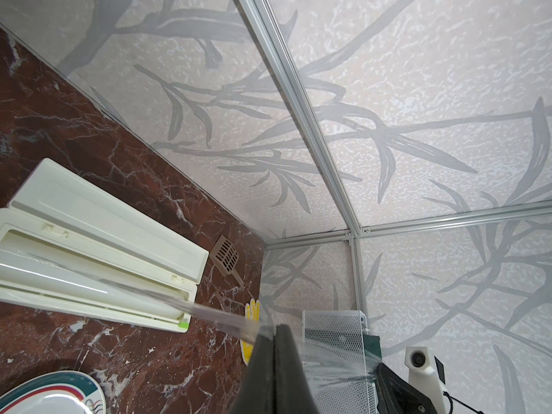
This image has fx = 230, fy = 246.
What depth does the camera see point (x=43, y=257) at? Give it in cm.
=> approx. 31 centimeters
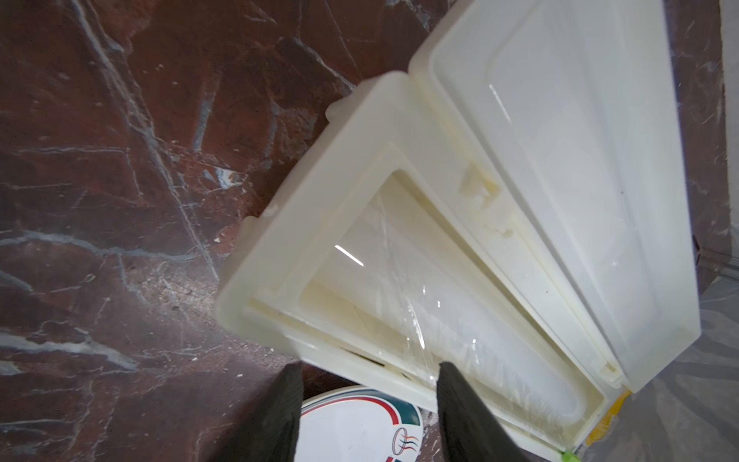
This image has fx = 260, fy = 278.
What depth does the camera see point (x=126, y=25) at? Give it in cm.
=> approx. 10 centimeters
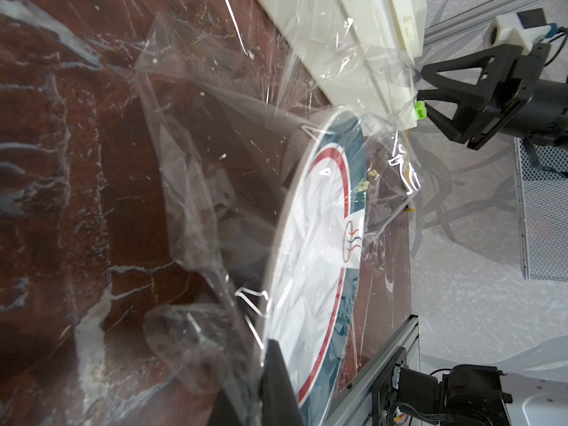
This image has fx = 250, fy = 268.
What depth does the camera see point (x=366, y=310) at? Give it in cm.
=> approx. 38 centimeters
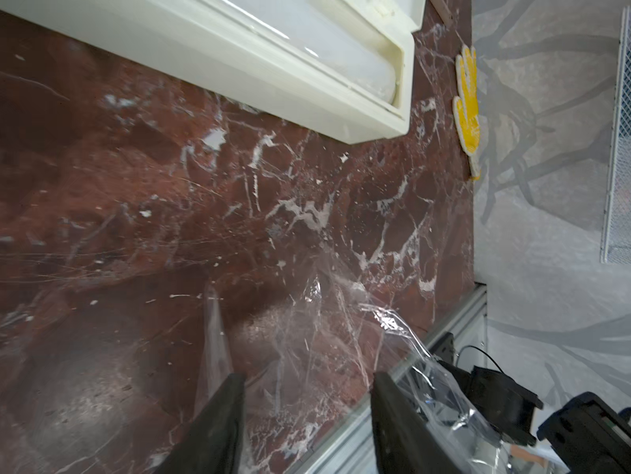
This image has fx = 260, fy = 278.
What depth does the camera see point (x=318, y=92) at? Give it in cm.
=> approx. 20 centimeters
